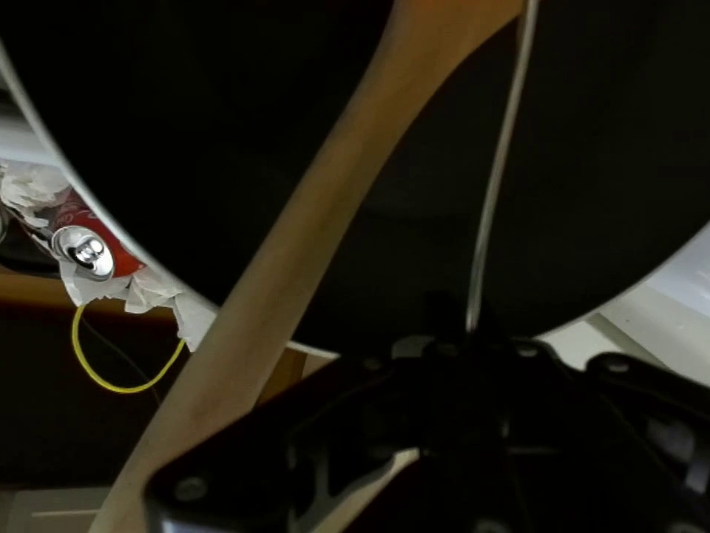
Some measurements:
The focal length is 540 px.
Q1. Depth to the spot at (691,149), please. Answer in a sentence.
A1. It's roughly 21.6 cm from the lens.

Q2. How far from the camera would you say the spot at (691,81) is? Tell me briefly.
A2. Around 21.4 cm.

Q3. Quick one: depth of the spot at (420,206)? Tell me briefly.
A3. Depth: 21.5 cm.

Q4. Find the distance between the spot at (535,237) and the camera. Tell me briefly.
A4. Somewhere near 22.2 cm.

